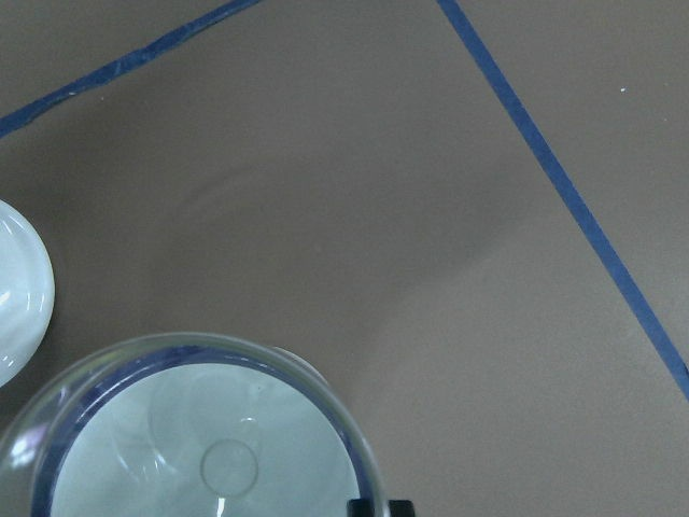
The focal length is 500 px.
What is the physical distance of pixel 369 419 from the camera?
0.846ft

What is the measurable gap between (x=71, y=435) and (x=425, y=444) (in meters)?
0.16

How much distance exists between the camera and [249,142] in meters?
0.27

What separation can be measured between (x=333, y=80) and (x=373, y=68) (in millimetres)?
23

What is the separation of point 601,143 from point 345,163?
0.14 m

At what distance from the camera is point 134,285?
10.26 inches

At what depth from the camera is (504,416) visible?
0.26m

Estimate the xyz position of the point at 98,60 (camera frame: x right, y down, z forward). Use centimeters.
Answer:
(-13.5, -10.9, 27.3)

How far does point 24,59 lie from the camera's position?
0.27 metres

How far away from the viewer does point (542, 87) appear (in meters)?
0.28

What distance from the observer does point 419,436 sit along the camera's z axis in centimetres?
25.8

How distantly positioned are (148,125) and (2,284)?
10.9cm

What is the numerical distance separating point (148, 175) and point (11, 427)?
0.14m

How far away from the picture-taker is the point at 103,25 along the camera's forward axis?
0.28 metres

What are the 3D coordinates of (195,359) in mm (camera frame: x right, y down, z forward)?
(-66, 43, 220)

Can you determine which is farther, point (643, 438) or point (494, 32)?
point (494, 32)

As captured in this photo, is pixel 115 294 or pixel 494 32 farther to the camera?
pixel 494 32

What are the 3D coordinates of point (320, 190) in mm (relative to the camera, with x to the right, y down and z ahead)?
(-13, -38, 270)

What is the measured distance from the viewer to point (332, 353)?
26.1 cm

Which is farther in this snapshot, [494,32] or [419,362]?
[494,32]

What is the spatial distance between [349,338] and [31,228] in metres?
0.17
